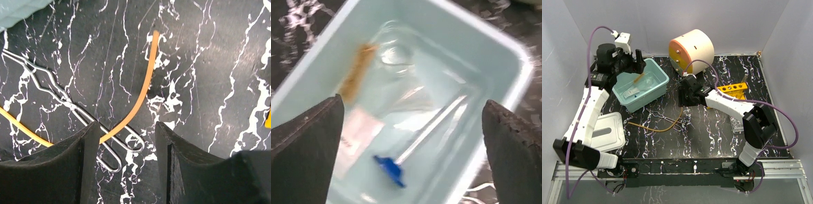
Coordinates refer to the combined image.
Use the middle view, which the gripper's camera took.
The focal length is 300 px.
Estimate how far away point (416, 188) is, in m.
0.412
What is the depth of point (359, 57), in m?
0.396
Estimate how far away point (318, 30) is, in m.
0.481
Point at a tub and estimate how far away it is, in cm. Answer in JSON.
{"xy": [515, 59], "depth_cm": 32.1}
